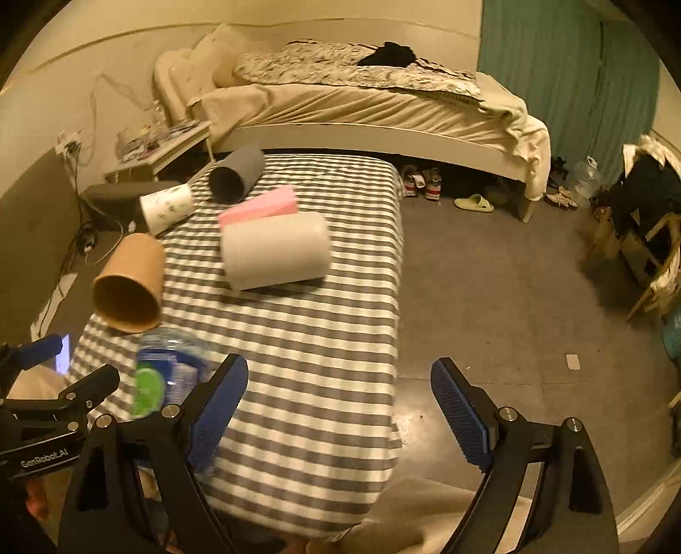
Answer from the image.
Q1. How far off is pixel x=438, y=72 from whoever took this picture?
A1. 120.3 centimeters

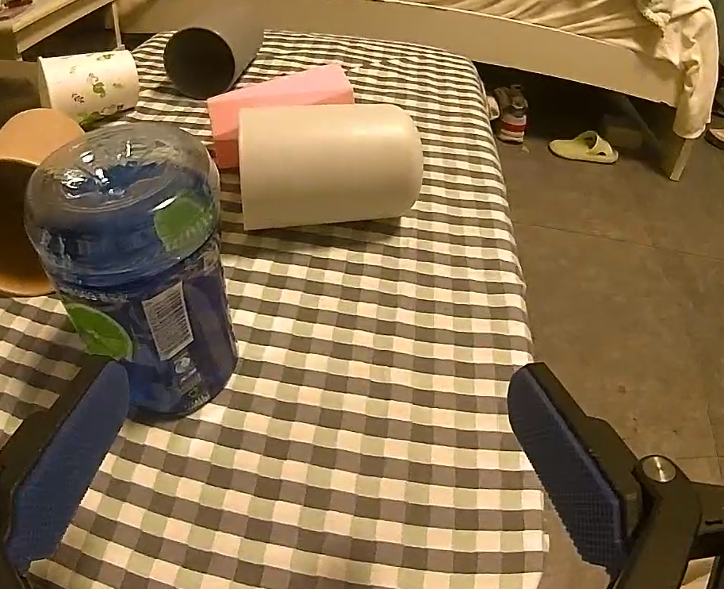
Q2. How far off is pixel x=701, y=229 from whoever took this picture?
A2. 121.1 centimeters

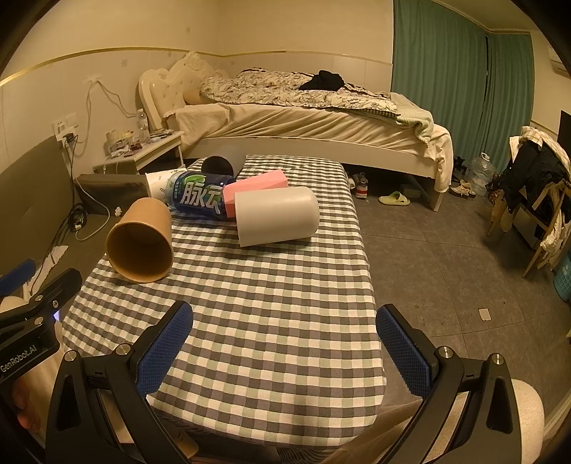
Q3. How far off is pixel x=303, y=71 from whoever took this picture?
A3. 205.2 centimeters

